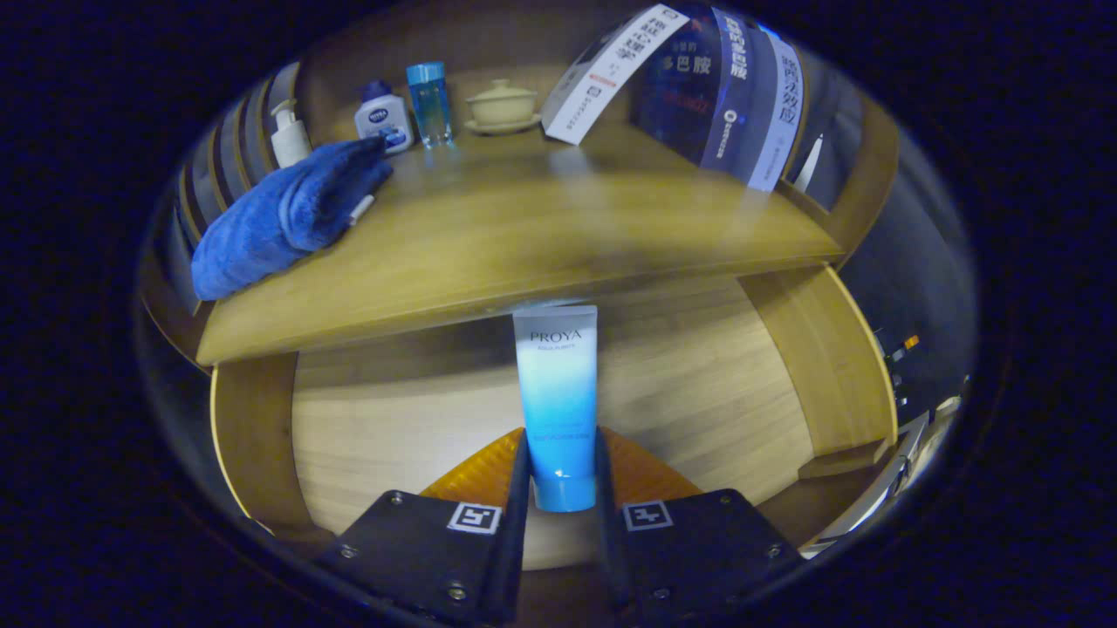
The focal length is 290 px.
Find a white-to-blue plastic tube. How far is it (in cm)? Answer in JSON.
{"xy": [556, 417], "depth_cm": 13.0}
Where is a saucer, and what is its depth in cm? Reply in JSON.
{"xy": [486, 129], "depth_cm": 21.7}
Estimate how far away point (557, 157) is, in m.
0.190
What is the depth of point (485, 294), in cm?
10.7
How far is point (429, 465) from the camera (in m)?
0.171
